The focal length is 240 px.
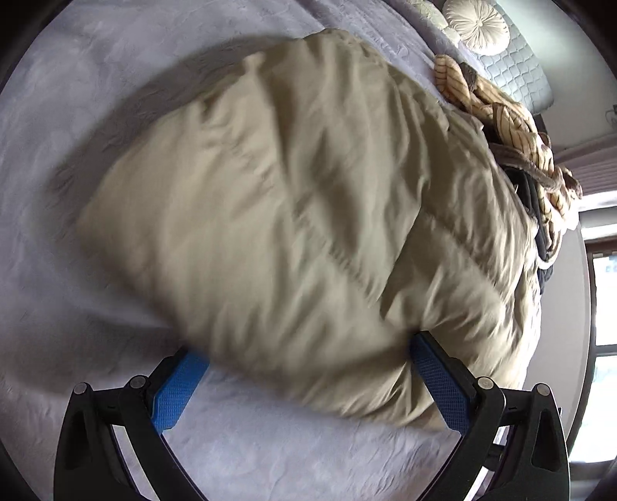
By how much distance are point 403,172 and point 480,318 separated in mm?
104

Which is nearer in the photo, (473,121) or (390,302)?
(390,302)

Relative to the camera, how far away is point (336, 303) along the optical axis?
4.03 inches

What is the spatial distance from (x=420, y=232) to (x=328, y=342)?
7.8cm

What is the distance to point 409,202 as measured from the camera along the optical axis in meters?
0.123

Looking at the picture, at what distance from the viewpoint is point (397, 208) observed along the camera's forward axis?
12.0 cm

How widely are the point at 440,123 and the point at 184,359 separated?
0.204 meters

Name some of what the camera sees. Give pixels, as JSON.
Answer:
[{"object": "bed", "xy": [96, 96]}]

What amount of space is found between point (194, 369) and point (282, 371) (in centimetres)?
3.9

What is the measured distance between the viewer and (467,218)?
12.1 cm

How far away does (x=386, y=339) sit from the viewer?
4.58 inches

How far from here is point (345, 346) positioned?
106mm

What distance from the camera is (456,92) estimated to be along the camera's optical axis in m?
0.316

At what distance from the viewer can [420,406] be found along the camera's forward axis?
0.397 feet

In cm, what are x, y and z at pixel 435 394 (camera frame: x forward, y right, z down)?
(8.6, 5.8, 6.1)

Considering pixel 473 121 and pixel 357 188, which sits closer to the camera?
pixel 357 188

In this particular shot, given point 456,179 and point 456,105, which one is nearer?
point 456,179

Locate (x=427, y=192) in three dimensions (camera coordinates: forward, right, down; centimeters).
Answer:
(12.6, 7.1, -4.2)
